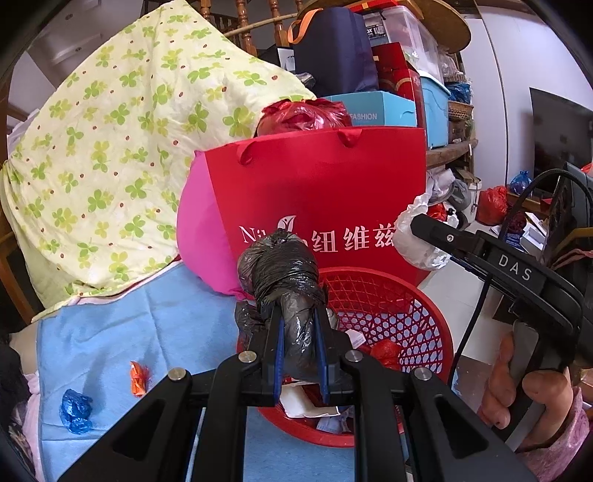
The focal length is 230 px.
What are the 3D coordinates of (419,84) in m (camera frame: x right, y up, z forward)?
(0.438, 0.600, 0.543)

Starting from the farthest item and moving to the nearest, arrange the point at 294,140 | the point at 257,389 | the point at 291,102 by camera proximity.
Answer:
1. the point at 291,102
2. the point at 294,140
3. the point at 257,389

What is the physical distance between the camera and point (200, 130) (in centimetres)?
61.2

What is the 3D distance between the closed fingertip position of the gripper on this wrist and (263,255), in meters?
0.050

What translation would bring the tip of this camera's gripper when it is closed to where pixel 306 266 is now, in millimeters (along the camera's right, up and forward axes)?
(7, 27, 18)

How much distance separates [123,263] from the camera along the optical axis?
2.274 ft

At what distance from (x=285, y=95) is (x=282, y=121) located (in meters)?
0.204

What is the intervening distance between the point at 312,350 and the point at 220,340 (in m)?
0.346

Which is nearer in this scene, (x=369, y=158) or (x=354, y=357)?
(x=354, y=357)

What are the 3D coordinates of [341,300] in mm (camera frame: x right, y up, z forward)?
(69, -70, 336)

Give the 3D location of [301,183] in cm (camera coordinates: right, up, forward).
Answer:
(0.7, 9.0, 27.8)

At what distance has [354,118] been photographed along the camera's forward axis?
52.2 cm

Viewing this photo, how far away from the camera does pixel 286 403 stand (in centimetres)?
20.0

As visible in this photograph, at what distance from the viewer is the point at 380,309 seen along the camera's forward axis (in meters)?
0.320

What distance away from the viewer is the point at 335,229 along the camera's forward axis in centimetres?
30.8

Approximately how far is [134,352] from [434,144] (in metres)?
1.281

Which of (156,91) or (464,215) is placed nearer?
(156,91)

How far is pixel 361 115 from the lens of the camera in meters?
0.505

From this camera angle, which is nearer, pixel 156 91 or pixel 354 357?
pixel 354 357

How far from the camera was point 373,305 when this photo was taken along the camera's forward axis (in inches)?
12.74

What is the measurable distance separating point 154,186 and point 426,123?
1.140 meters

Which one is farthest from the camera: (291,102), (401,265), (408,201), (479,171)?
(479,171)

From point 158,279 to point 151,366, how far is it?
0.376m

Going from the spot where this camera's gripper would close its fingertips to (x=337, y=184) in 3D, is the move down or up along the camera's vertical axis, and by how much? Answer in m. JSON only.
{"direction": "up", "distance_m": 0.123}

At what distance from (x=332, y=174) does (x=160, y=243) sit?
0.791 metres

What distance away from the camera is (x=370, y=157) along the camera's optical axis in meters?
0.248

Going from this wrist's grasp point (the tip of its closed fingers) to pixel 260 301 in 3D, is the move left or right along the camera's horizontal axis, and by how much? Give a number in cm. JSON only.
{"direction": "left", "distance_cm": 2.1}
